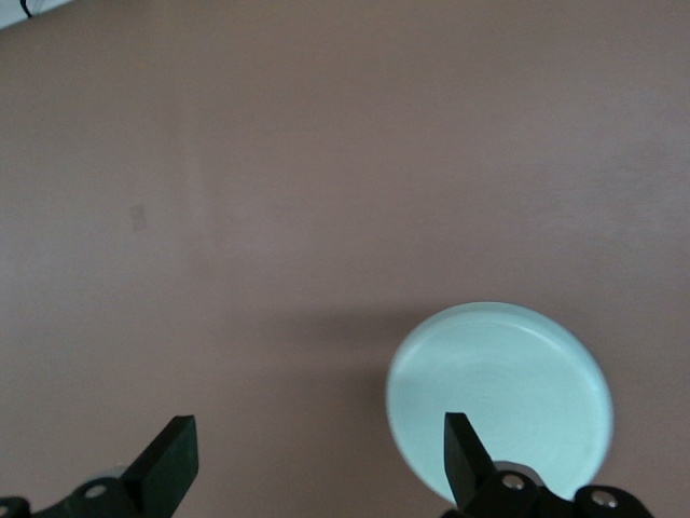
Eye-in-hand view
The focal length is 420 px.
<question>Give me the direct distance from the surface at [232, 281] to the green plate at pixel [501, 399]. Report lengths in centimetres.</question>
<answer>Approximately 28.3 cm.</answer>
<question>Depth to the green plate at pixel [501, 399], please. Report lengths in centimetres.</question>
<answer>Approximately 32.4 cm.</answer>
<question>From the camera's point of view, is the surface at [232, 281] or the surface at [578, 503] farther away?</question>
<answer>The surface at [232, 281].</answer>
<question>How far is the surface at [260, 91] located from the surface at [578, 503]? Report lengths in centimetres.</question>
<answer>Approximately 42.2 cm.</answer>
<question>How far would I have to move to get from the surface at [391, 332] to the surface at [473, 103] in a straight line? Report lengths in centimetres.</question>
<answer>Approximately 20.9 cm.</answer>
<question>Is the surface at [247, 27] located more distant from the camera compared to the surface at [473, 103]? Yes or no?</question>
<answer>Yes.</answer>
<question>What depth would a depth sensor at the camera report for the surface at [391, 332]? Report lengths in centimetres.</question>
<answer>Approximately 37.9 cm.</answer>
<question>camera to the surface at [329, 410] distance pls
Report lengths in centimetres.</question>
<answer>Approximately 40.5 cm.</answer>
